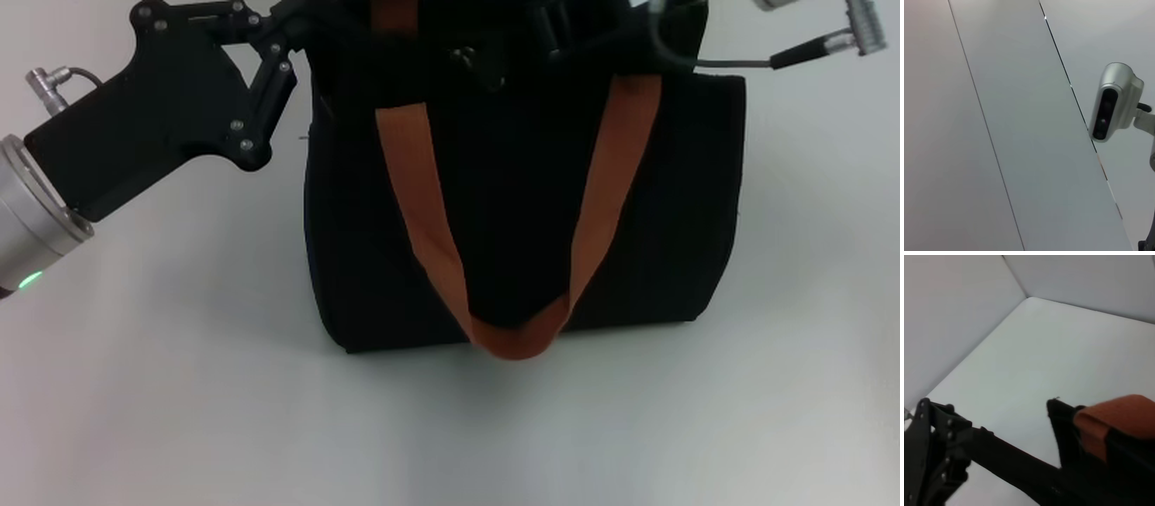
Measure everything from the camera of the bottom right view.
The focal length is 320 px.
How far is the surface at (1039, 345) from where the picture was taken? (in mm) Roughly 635 mm.
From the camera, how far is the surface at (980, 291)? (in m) Roughly 0.739 m.
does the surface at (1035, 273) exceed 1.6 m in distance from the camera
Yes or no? No.
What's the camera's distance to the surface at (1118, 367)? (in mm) Roughly 493 mm.
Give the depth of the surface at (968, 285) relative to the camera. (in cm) Roughly 71.6 cm.
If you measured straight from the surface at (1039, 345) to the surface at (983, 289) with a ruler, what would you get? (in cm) Roughly 21.8 cm.
